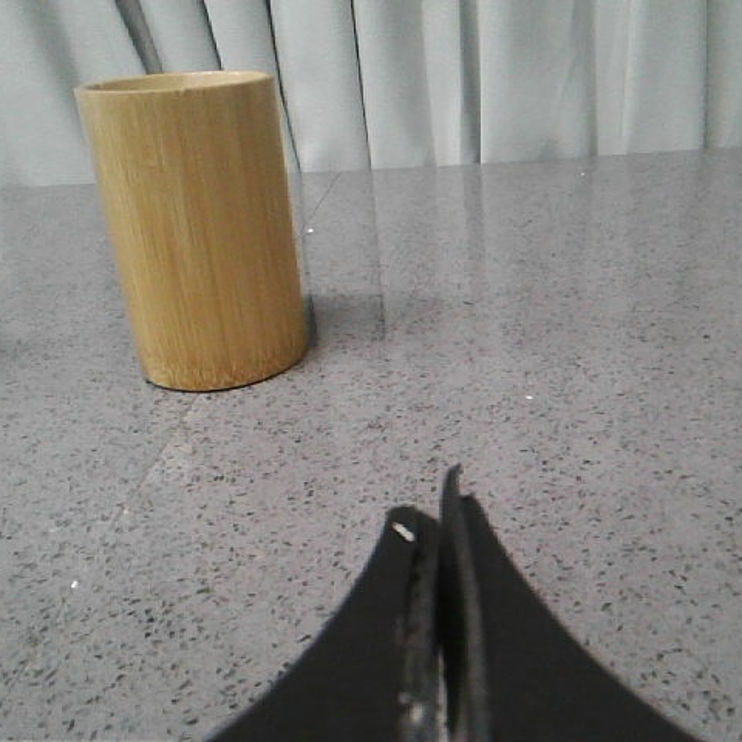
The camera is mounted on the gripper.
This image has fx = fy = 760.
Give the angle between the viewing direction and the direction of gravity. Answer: About 63 degrees
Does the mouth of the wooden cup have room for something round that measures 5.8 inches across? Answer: No
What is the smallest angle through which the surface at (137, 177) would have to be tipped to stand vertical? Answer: About 2 degrees
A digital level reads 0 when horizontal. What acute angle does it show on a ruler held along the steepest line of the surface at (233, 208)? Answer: About 89 degrees
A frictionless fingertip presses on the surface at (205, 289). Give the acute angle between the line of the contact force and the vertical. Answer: About 90 degrees
